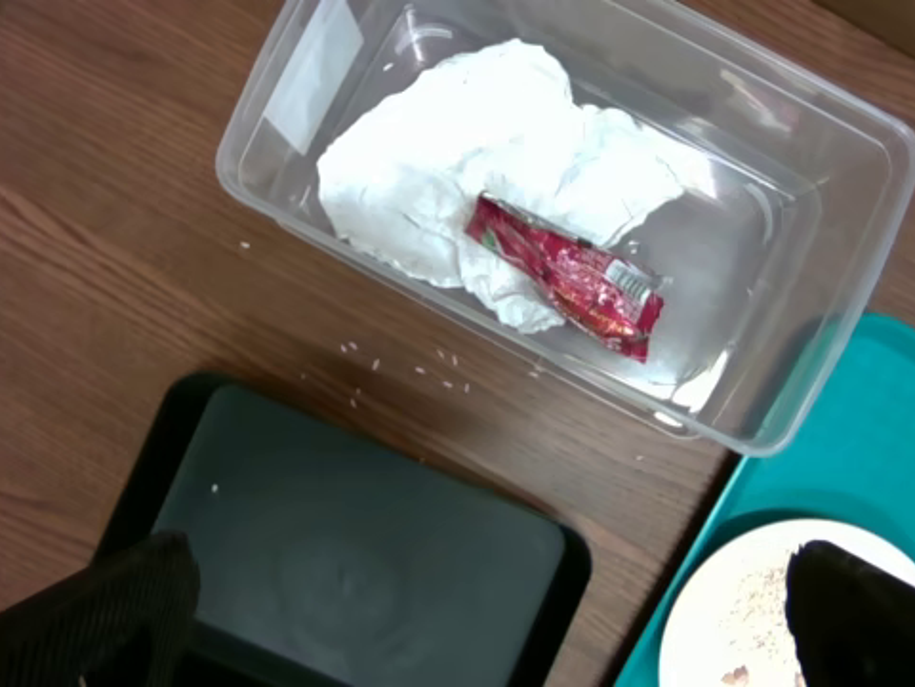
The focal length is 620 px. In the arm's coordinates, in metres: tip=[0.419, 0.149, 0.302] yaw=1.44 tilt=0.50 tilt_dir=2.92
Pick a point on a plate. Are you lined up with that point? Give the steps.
Plate: pixel (719, 638)
Going straight down, the gripper lands at: (474, 419)
Offset right in the picture ~ 0.156 m
Offset up in the picture ~ -0.138 m
Picture right, in the arm's axes = (cos(yaw), sin(yaw)) = (cos(1.44), sin(1.44)) = (0.130, 0.991)
Picture up, in the arm's axes = (-sin(yaw), cos(yaw)) = (-0.991, 0.130)
Move = offset right * picture right + offset up * picture up = 0.156 * (0.130, 0.991) + (-0.138) * (-0.991, 0.130) = (0.157, 0.137) m
Target = tip + move = (0.419, 0.149) + (0.157, 0.137) = (0.576, 0.286) m
Length of the move = sqrt(0.157**2 + 0.137**2) = 0.208 m
Lined up (within 0.02 m)? 0.208 >= 0.02, so no
